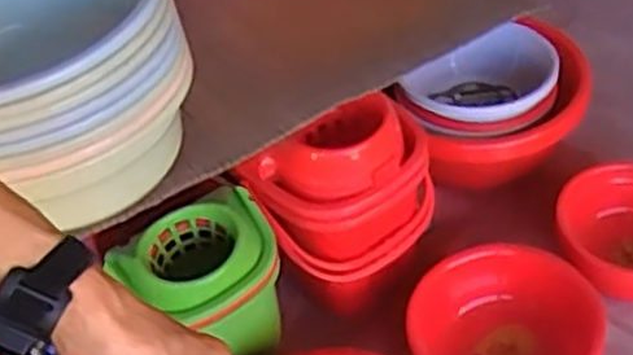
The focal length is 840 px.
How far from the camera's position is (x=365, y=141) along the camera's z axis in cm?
136.3

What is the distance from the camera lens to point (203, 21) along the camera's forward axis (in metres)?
1.13

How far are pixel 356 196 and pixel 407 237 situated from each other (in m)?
0.23

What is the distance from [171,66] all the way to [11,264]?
0.41 metres

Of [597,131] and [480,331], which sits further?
[597,131]

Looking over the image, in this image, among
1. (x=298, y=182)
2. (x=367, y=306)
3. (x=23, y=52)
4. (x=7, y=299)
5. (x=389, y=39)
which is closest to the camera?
(x=7, y=299)

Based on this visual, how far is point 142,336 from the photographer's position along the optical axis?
1.626 feet

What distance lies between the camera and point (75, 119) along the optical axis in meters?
0.78

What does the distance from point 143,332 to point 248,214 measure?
0.90m

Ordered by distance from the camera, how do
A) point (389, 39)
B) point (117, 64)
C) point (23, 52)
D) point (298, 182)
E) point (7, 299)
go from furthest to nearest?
point (298, 182)
point (389, 39)
point (23, 52)
point (117, 64)
point (7, 299)

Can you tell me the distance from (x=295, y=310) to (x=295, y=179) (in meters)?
0.41

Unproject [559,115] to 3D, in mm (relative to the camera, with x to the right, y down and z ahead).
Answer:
(478, -121, 1610)

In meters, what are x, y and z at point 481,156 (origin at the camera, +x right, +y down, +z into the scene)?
(0.326, -0.042, 1.630)

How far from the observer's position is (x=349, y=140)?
1.38m

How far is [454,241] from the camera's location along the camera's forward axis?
1.65m

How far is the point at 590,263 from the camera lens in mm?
1469

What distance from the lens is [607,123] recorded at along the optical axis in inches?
72.38

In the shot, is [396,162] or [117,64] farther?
[396,162]

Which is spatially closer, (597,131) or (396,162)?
(396,162)

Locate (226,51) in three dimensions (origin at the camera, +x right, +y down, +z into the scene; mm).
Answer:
(-115, -163, 1094)

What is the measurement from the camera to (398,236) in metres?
1.50

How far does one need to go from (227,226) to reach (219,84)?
1.369 feet

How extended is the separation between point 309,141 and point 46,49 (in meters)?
0.57
